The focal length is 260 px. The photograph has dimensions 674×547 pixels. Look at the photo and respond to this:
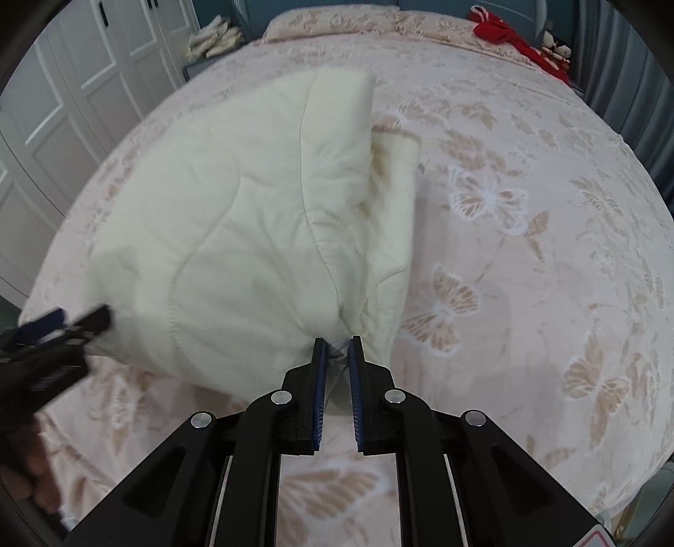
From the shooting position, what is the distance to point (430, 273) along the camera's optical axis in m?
0.22

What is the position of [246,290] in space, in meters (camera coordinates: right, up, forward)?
(-0.041, -0.004, 0.112)

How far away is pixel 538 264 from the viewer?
0.691ft

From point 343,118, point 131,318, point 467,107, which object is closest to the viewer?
point 131,318

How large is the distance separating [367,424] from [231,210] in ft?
0.36

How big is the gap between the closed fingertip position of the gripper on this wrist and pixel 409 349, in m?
0.08

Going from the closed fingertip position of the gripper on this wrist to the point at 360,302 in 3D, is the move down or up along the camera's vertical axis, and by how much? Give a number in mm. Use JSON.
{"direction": "up", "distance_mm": 27}

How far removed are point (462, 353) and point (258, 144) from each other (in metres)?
0.20

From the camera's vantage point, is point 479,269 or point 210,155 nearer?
point 210,155

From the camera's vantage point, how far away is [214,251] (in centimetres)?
11.3

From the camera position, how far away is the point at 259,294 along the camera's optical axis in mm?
113

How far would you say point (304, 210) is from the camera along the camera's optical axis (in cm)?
11.7

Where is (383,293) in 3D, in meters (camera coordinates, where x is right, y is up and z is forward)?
(0.022, -0.005, 0.130)

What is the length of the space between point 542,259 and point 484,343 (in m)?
0.13

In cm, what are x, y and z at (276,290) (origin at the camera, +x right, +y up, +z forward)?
(-2.8, -0.4, 11.5)

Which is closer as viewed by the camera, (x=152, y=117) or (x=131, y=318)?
(x=131, y=318)

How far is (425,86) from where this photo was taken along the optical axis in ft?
1.37

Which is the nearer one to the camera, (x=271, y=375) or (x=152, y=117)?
(x=271, y=375)

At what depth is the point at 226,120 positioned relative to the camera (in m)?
0.14

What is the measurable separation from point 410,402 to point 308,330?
0.192ft

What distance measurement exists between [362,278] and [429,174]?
218 mm

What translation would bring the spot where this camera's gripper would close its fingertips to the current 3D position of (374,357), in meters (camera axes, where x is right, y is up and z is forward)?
(0.018, -0.003, 0.005)

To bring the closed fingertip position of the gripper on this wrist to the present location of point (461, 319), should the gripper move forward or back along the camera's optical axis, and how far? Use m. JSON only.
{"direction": "forward", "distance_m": 0.065}

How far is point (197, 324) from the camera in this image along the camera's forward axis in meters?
0.11

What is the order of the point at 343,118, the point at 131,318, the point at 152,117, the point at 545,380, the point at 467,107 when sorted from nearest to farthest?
the point at 131,318 → the point at 343,118 → the point at 545,380 → the point at 467,107 → the point at 152,117

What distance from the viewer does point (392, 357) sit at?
0.613ft

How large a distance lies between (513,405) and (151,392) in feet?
1.02
